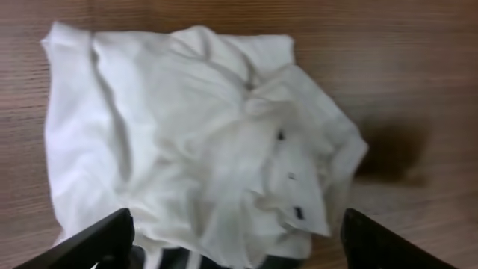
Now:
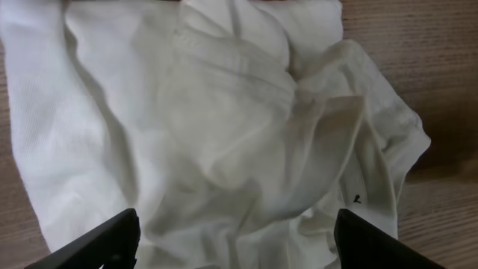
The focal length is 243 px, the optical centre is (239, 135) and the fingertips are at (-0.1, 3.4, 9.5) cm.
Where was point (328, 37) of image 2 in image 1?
[280, 62]
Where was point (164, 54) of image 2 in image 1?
[156, 69]
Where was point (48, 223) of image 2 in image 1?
[58, 194]
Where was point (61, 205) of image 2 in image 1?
[70, 180]
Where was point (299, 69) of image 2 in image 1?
[257, 84]
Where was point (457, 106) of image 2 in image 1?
[395, 121]
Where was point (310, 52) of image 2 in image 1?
[267, 73]
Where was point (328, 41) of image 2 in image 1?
[280, 65]
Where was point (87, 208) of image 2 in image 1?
[90, 183]
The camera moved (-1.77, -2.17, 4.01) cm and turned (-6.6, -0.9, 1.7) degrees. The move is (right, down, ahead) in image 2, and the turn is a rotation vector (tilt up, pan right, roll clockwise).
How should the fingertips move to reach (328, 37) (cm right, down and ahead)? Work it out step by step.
Match in image 1: (280, 62)
Lens distortion: small
Without the rotation = (280, 62) rotated by (6.6, 0.9, -1.7) degrees = (283, 29)
Parallax in x = 283 - 328 = -45 px
Pixels from centre = 283 - 239 = 44 px
Depth = (focal length · move right - pixels from centre · move ahead) / parallax = (243 · (-1.77) - 44 · 4.01) / (-45) = (-430.11 - 176.44) / (-45) = -606.55 / (-45) = 13.5 cm
Right of the camera = (x - centre x) · depth / focal length = (328 - 239) · 13.5 / 243 = 4.9 cm
Down from the camera = (y - centre y) · depth / focal length = (37 - 135) · 13.5 / 243 = -5.4 cm
Offset = (right, down, depth) - fingertips = (4.9, -5.4, 13.5) - (-0.1, 3.4, 9.5) = (5.0, -8.8, 4.0) cm
Between the fingers? no
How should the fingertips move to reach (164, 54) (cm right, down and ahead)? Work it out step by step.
Match in image 1: (156, 69)
Lens distortion: small
Without the rotation = (156, 69) rotated by (6.6, 0.9, -1.7) degrees = (155, 41)
Parallax in y = 41 - 54 = -13 px
Pixels from centre = 41 - 135 = -94 px
Depth = (focal length · move down - pixels from centre · move ahead) / parallax = (243 · (-2.17) - (-94) · 4.01) / (-13) = (-527.31 - (-376.94)) / (-13) = -150.37 / (-13) = 11.6 cm
Right of the camera = (x - centre x) · depth / focal length = (164 - 239) · 11.6 / 243 = -3.6 cm
Down from the camera = (y - centre y) · depth / focal length = (54 - 135) · 11.6 / 243 = -3.9 cm
Offset = (right, down, depth) - fingertips = (-3.6, -3.9, 11.6) - (-0.1, 3.4, 9.5) = (-3.5, -7.3, 2.1) cm
Between the fingers? no
